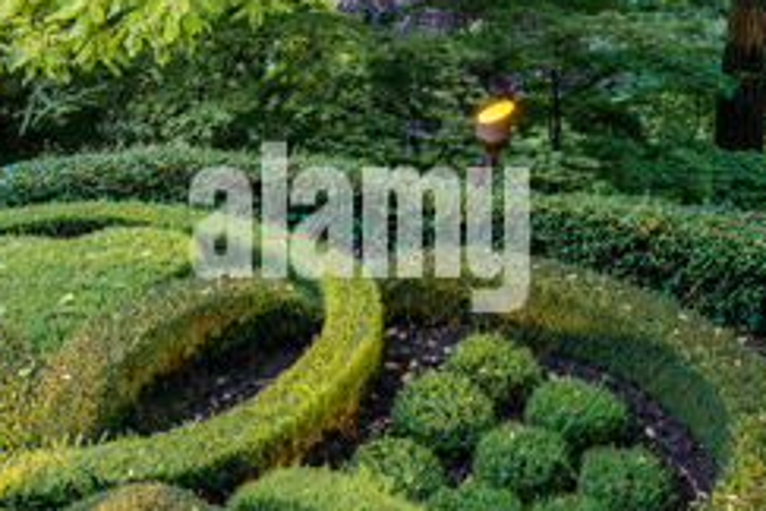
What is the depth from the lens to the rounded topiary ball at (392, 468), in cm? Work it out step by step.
Edges: (361, 443), (441, 487)
Physical size across the view ≈ 36.5 cm
Apparent size = sqrt((441 - 361)^2 + (487 - 443)^2) = 91 px
Focal length ≈ 890 px
Distance = focal length * physical size / apparent size = 890 * 36.5 / 91 = 357.0 cm
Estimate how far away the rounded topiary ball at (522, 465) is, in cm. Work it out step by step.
Edges: (471, 462), (571, 462)
Physical size across the view ≈ 39.7 cm
Apparent size = 571 - 471 = 100 px
Distance = focal length * physical size / apparent size = 890 * 39.7 / 100 = 353.3 cm
